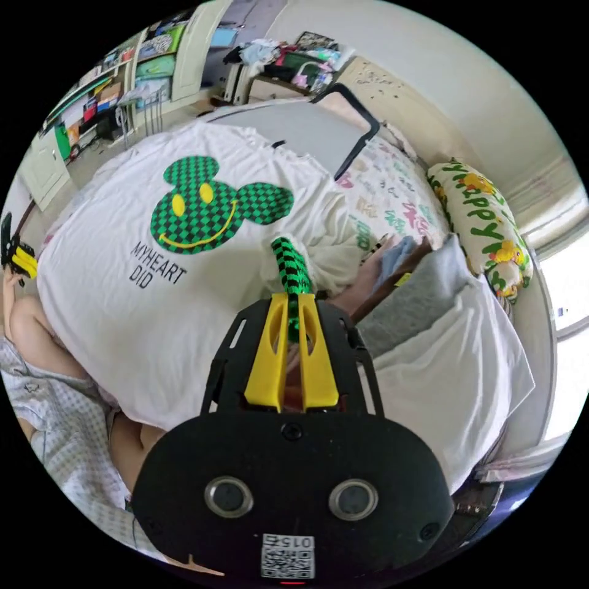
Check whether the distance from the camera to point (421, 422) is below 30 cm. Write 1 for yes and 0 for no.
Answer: 1
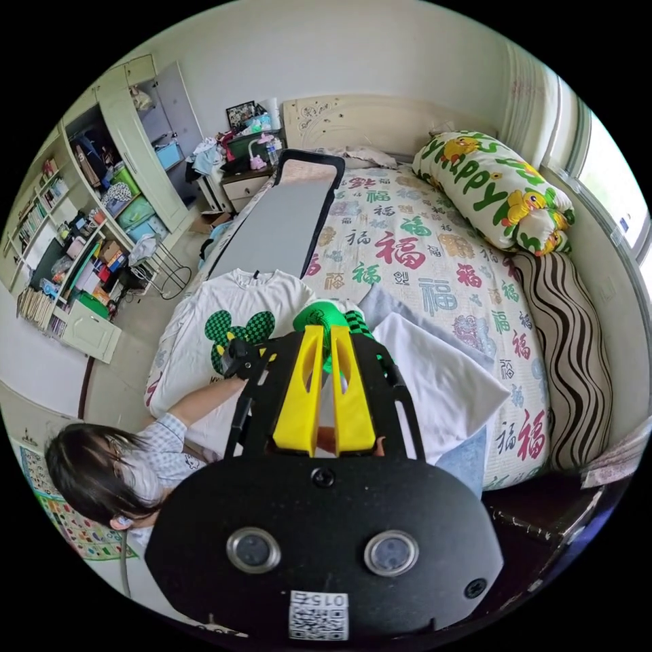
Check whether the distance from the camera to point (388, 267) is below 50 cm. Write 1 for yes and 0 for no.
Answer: 0
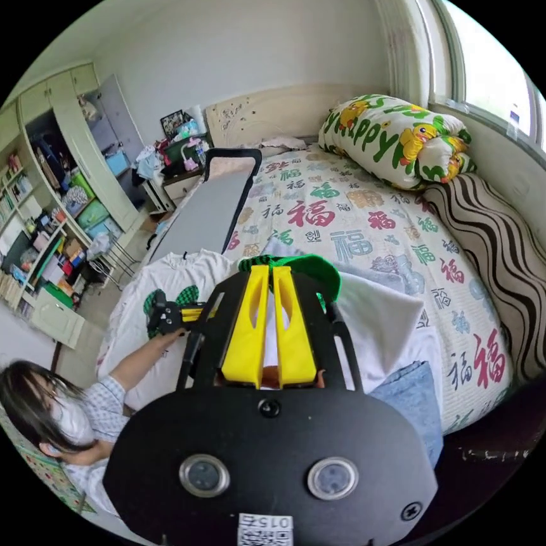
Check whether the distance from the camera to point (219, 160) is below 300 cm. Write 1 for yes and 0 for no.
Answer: 1
